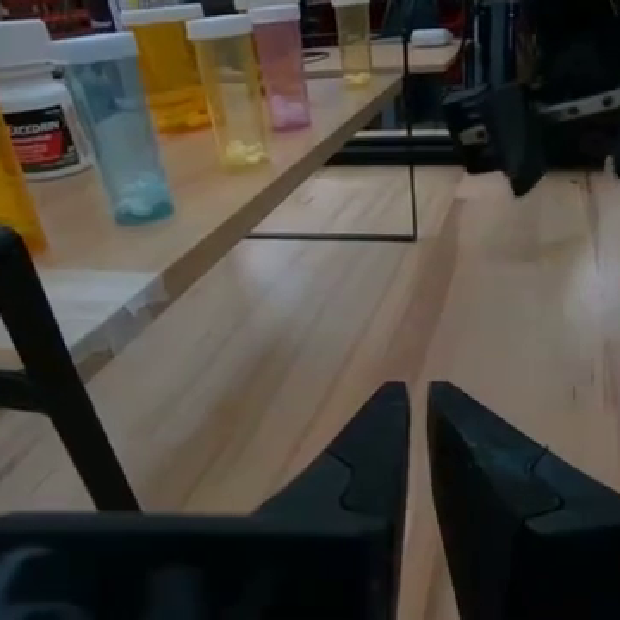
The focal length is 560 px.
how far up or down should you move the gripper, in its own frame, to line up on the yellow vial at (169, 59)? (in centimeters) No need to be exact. 8 cm up
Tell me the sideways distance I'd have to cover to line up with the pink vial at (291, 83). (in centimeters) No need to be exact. 6 cm left
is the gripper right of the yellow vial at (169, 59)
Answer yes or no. yes
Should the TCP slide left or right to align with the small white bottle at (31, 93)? left
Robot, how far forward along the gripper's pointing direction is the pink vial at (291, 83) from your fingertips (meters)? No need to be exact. 0.23 m
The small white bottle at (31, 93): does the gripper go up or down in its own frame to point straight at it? up
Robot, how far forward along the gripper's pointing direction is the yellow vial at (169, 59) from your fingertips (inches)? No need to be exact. 10 in
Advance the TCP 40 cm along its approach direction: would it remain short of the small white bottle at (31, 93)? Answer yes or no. no
